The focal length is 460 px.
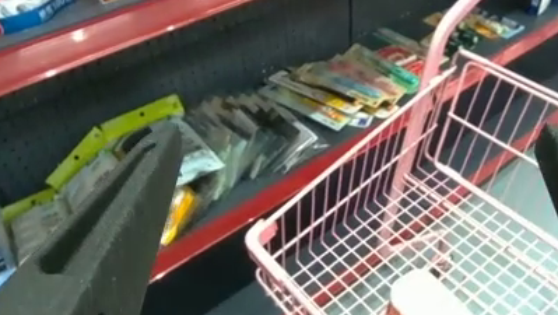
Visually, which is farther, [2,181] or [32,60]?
[2,181]

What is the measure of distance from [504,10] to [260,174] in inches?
34.77

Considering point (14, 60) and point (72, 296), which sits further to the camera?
point (14, 60)

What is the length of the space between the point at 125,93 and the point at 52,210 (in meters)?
0.266

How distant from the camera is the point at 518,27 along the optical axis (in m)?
1.195

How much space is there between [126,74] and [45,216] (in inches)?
12.10

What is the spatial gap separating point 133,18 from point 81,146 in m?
0.422

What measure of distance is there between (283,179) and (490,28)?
2.448 ft

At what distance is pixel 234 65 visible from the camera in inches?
42.25

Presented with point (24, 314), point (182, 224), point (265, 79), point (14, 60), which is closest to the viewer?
point (24, 314)

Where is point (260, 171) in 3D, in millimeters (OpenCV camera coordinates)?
(-35, 29, 920)

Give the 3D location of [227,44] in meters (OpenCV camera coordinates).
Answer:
(-0.113, -0.249, 1.036)

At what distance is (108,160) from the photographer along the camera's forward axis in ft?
2.936

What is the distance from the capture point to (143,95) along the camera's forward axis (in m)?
0.999

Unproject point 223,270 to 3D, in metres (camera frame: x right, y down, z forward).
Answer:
(-0.136, 0.279, 1.147)

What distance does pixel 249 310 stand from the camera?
1158 mm

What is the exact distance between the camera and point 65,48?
55.5 cm

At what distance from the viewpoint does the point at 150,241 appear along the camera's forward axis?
0.115 meters

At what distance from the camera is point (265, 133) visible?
93.8 cm

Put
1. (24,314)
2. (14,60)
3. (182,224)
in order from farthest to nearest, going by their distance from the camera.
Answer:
(182,224) > (14,60) > (24,314)

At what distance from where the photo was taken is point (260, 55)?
1.095m

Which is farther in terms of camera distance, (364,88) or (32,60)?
(364,88)

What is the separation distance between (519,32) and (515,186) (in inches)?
20.67
